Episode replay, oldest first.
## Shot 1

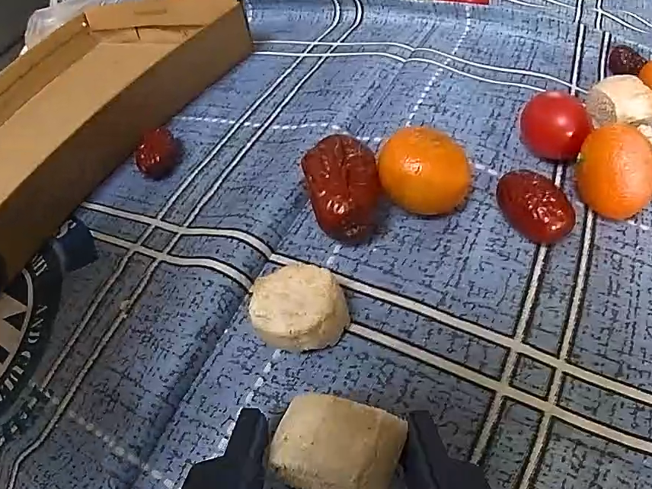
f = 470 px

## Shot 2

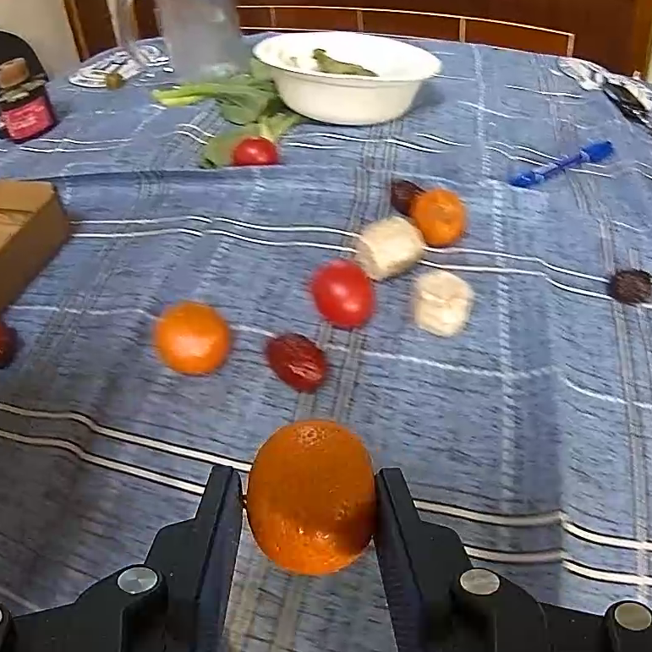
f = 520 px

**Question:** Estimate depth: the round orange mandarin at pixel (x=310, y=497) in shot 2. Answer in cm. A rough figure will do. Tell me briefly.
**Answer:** Depth: 10 centimetres.

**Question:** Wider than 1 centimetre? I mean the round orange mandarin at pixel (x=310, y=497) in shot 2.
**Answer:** yes

